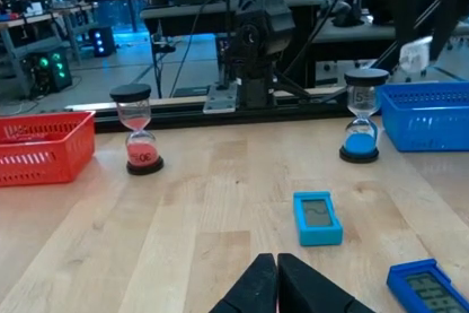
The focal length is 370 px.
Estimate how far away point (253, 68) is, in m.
0.547
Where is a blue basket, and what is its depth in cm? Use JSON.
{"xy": [450, 116], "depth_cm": 40.9}
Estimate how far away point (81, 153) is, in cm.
46.3
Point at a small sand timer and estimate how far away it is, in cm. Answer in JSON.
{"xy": [129, 95], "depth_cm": 40.3}
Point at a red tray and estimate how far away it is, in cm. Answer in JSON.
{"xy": [24, 150], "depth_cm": 41.3}
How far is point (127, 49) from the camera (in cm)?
525.7
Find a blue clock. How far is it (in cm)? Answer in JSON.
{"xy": [317, 220], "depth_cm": 31.5}
